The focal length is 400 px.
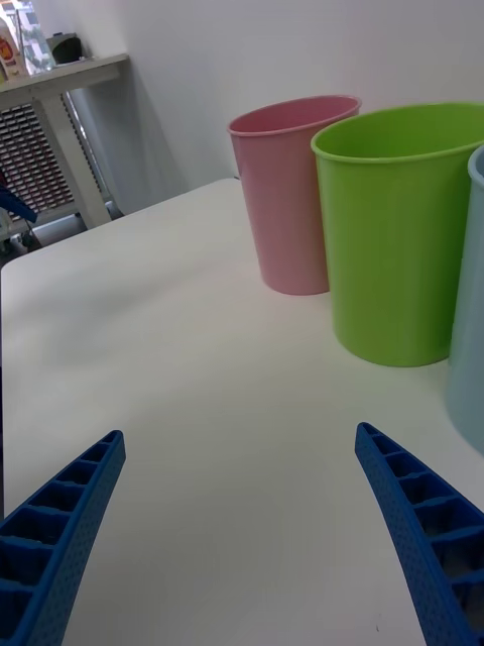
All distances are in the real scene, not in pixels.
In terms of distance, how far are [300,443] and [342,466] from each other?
1.73 inches

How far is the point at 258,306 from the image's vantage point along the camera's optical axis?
0.562 metres

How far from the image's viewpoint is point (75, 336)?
598 mm

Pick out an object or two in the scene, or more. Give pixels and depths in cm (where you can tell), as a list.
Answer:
- blue bin [472,333]
- pink bin [292,193]: 46.2 cm
- green bin [398,233]: 33.2 cm

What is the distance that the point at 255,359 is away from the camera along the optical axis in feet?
1.569

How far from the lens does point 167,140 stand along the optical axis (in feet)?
4.476

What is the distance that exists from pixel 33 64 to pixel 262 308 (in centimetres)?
214.6

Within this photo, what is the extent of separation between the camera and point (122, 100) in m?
1.625

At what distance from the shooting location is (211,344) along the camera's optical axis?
20.38 inches

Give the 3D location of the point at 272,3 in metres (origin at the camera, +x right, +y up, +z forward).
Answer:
(0.057, 0.528, 0.640)

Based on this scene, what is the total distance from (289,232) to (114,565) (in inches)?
15.61

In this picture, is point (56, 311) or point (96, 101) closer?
point (56, 311)

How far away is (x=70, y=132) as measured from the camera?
1.476m

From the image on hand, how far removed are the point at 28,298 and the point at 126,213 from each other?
2.225 metres

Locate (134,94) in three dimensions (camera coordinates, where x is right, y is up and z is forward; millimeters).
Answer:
(-384, 863, 1462)

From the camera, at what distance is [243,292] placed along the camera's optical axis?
598 millimetres

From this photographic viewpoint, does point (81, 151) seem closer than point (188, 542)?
No

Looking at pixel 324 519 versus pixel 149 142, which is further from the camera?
pixel 149 142
